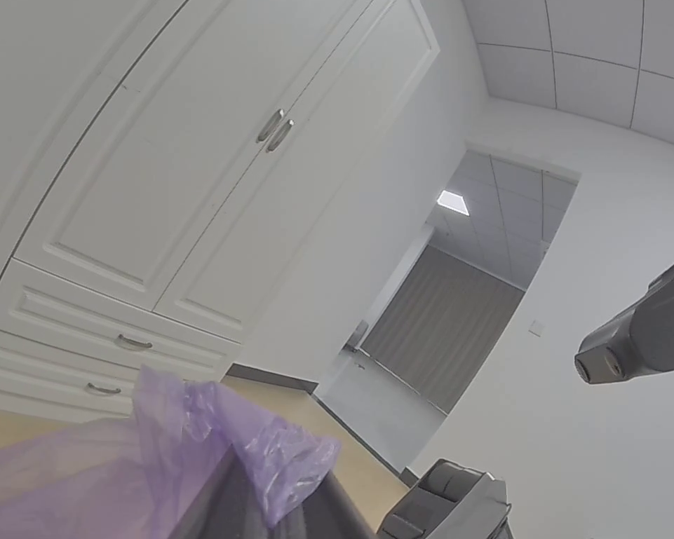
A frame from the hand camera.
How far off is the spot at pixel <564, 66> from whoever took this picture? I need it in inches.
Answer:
Close to 85.2 inches.
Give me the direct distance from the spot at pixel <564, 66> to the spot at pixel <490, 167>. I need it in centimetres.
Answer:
About 177.2 centimetres apart.
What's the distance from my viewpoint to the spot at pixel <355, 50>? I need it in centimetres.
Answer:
Its depth is about 100.7 centimetres.
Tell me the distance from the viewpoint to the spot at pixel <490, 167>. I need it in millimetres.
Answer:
The depth is 3915 millimetres.
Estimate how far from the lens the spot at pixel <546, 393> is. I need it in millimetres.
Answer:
Somewhere near 2063 millimetres.
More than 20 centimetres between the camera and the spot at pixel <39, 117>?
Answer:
yes
